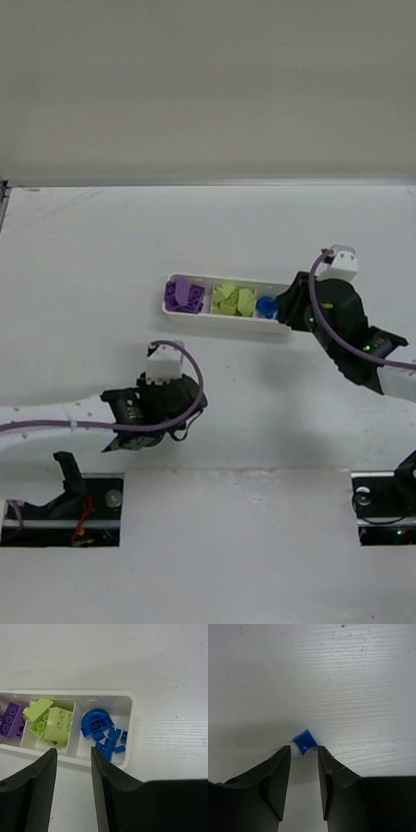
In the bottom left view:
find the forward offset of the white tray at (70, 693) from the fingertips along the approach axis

Approximately 11.3 centimetres

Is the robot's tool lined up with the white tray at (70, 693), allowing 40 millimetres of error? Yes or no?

Yes

